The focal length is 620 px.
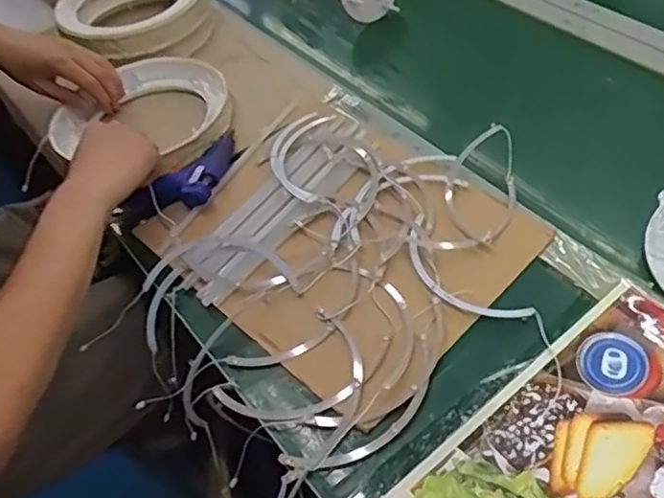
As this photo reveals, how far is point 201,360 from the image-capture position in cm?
58.8

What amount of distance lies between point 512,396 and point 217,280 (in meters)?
0.303

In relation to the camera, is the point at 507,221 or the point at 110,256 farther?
the point at 110,256

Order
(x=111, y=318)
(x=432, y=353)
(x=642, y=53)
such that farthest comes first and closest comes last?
1. (x=642, y=53)
2. (x=111, y=318)
3. (x=432, y=353)

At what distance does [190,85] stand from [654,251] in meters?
0.624

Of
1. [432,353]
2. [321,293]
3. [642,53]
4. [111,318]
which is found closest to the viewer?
[432,353]

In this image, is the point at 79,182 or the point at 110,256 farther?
the point at 110,256

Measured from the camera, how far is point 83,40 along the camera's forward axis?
2.859ft

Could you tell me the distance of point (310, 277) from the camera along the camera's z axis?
24.22 inches

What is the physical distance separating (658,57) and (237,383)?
2.557 feet

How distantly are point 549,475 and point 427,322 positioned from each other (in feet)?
0.546

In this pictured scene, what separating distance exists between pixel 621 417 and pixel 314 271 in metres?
0.305

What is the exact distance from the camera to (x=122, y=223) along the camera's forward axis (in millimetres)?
712

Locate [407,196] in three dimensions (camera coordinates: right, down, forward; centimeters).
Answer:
(8.2, -5.6, 66.3)

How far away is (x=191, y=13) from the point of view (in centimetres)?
93.0

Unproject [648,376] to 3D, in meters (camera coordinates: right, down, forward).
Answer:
(0.264, 0.108, 0.498)

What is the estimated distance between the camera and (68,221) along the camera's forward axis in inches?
22.83

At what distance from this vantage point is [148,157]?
0.653m

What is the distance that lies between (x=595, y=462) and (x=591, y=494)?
0.025m

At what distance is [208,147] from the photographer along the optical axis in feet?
2.443

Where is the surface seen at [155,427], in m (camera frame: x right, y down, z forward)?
(-0.277, 0.285, 1.052)

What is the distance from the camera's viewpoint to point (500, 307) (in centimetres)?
56.5
